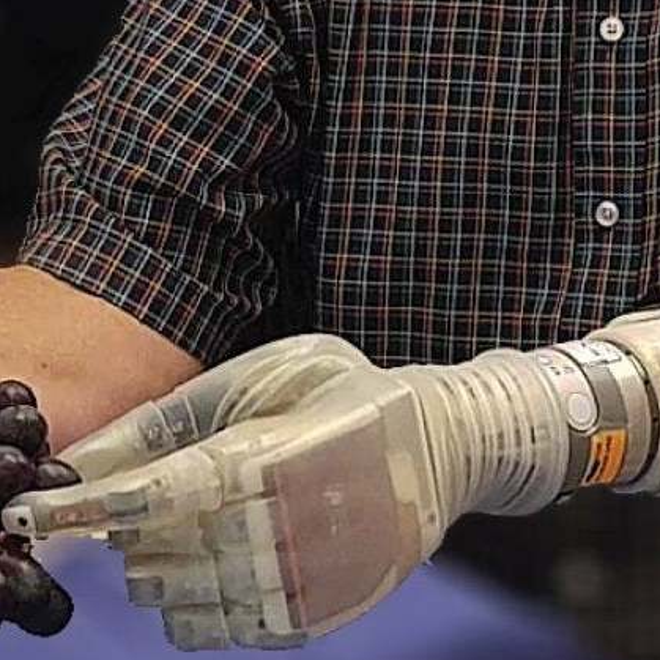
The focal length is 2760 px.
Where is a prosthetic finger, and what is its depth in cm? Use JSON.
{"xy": [122, 498], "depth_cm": 99.5}
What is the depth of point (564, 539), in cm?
154.8
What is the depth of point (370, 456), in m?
1.043
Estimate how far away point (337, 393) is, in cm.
105.6
